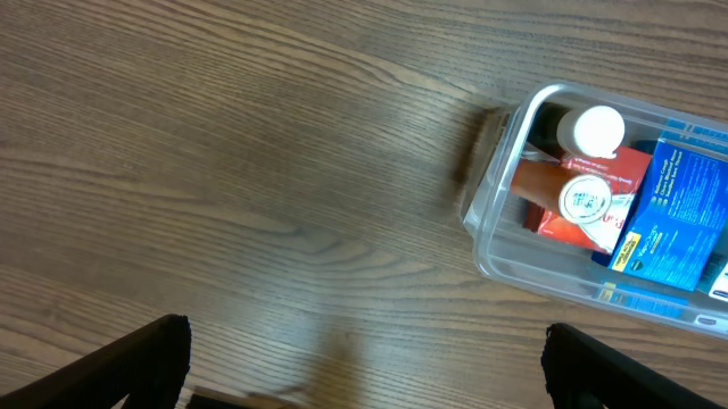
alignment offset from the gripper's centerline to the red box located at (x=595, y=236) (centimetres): right: 19.2, down: 8.6
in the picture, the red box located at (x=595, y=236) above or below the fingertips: above
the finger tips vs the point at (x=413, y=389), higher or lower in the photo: higher
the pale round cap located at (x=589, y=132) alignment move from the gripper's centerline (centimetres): right: 13.0, up: 1.7
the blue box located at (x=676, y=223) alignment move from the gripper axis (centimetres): right: 25.5, down: 7.3
